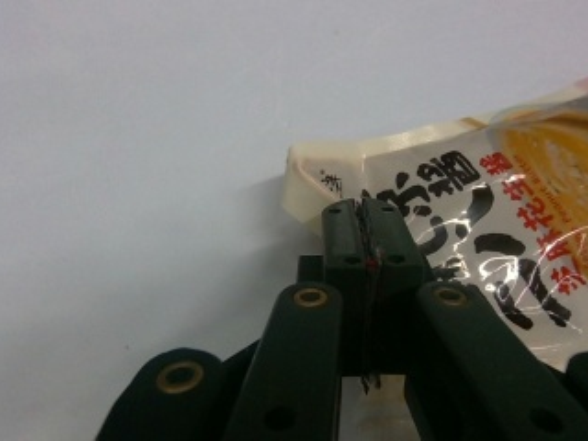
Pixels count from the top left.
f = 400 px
The distance from the camera to the spot at [386, 22] is 6.7 in.
The actual distance between the spot at [520, 383] and the spot at [386, 22] is close to 6.4 in.
A string stretched from the spot at [526, 192] to the spot at [188, 87] would measure 4.8 in.
The spot at [482, 177] is at a depth of 4.4 in.
The depth gap between the spot at [526, 192] and the farther spot at [188, 87] is 1.8 in.
In camera coordinates, the spot at [276, 107] has a depth of 5.8 in.
In this photo, of the spot at [520, 383] and the spot at [234, 309], the more distant one is the spot at [234, 309].
distance from the spot at [234, 309] to the spot at [276, 107] is roughly 3.0 in
